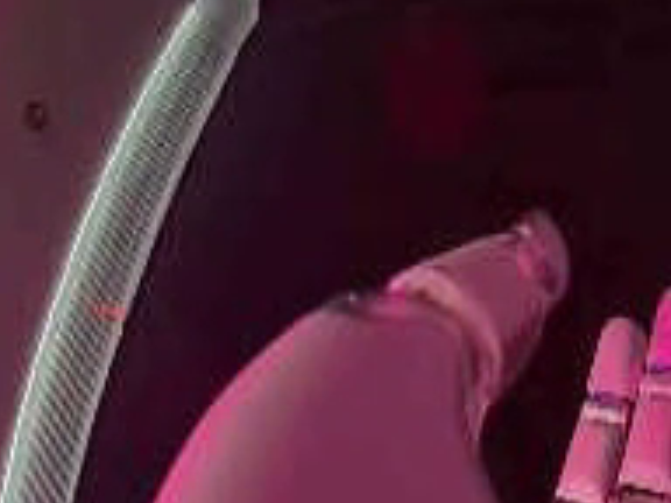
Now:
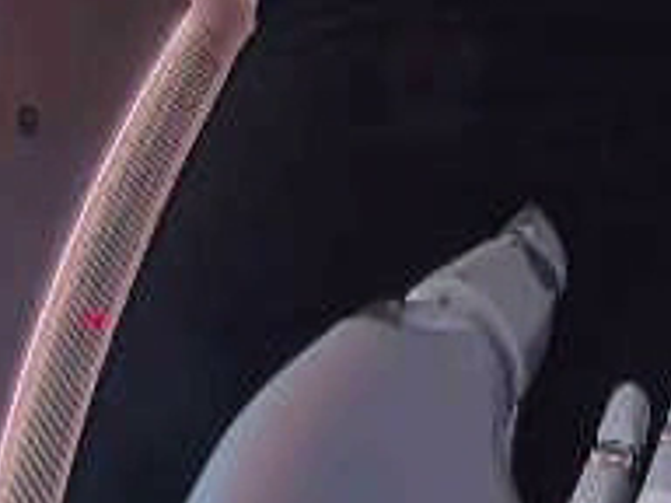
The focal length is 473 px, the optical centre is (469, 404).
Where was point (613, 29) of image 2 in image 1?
[615, 21]
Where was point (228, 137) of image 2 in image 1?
[233, 130]
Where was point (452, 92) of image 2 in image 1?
[457, 84]
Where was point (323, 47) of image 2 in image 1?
[326, 39]
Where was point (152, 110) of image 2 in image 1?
[156, 104]
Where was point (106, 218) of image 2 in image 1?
[113, 212]
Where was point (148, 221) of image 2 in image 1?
[154, 215]
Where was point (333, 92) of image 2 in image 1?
[338, 84]
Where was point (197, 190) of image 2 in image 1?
[203, 183]
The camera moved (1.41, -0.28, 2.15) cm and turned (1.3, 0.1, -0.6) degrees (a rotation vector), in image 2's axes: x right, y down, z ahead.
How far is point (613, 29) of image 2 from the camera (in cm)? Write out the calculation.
In image 1: (615, 21)
Lens distortion: too large to triangulate
Estimated depth: about 80.0 cm
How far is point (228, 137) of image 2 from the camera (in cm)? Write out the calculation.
In image 1: (233, 130)
Lens distortion: too large to triangulate
Estimated depth: about 114.4 cm
